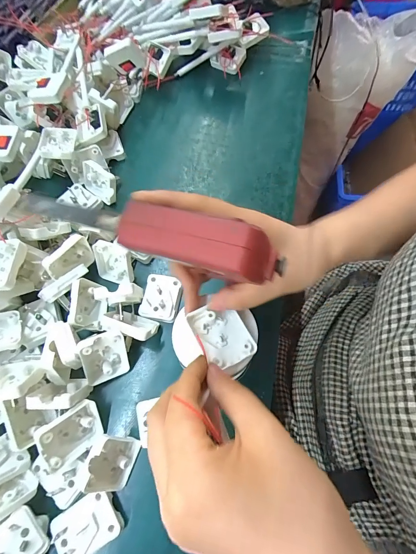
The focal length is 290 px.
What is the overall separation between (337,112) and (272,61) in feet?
1.43

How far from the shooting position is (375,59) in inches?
28.92

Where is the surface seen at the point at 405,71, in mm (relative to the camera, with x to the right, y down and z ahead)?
(516, -535, 768)

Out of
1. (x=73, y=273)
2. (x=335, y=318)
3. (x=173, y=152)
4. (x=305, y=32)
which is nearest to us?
(x=73, y=273)

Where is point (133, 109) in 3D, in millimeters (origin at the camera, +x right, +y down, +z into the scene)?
(-109, -246, 432)

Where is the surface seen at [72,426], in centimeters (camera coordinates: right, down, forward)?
(-11.6, 12.8, 25.2)

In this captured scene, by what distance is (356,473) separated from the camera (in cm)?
26.4

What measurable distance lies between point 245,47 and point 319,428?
0.53 meters

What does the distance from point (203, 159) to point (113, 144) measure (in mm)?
122

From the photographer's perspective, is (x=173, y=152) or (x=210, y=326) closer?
(x=210, y=326)

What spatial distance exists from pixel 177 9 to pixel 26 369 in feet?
1.65

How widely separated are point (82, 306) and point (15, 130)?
0.751 ft

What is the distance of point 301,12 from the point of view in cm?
50.2

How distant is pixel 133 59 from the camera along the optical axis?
391 millimetres

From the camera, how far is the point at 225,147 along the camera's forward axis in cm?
39.5

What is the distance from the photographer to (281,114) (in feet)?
1.36

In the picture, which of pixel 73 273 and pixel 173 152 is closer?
pixel 73 273

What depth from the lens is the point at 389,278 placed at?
0.20m

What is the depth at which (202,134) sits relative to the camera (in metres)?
0.41

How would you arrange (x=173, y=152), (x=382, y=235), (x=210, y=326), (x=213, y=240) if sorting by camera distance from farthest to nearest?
(x=173, y=152) → (x=382, y=235) → (x=210, y=326) → (x=213, y=240)

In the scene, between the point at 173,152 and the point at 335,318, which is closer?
the point at 335,318

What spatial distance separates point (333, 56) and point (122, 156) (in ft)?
2.11

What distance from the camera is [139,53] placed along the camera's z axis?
384 mm
